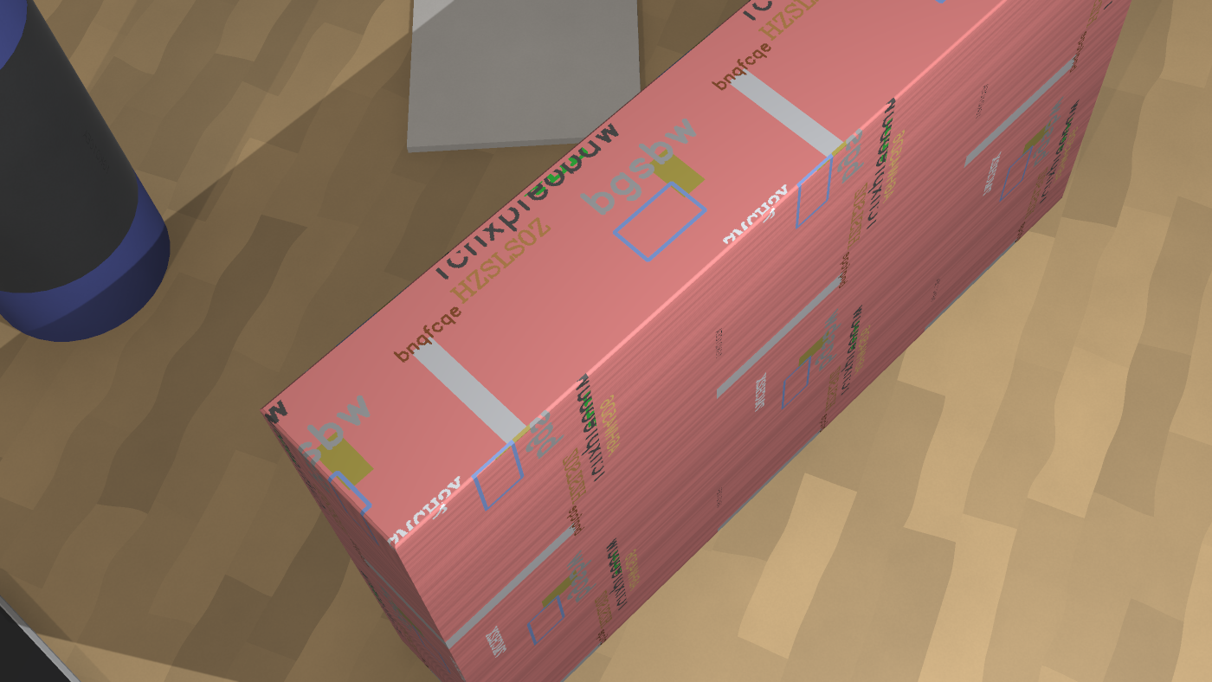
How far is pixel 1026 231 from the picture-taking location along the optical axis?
2.023 ft

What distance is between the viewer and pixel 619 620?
0.546m

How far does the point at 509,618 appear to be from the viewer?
45.8 centimetres

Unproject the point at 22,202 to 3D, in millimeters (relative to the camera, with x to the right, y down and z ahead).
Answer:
(-206, -49, 544)

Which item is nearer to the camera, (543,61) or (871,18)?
(871,18)

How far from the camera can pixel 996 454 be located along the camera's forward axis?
22.63 inches

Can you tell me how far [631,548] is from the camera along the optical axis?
50.2cm

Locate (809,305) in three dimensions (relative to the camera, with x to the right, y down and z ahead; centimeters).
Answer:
(6.3, -1.1, 47.5)

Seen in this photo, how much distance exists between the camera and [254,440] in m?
0.598

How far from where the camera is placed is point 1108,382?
585 mm

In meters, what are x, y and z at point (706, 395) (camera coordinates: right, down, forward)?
(0.030, 0.016, 0.459)

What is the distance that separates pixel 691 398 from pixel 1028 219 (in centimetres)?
22.1

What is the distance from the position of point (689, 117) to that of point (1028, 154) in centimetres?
18.2

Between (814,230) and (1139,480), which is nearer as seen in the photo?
(814,230)

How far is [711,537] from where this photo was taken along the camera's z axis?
1.855 ft

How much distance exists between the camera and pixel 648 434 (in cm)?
44.4

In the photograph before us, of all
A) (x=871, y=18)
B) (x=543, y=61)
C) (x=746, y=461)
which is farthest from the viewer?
(x=543, y=61)

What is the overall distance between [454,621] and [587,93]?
0.301 metres

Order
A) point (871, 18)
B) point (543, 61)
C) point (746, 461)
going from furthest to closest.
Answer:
point (543, 61), point (746, 461), point (871, 18)

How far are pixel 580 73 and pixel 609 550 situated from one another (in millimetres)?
256

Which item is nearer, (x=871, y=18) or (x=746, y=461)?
(x=871, y=18)

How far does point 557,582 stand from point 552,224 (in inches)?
4.83

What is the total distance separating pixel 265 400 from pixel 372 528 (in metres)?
0.248
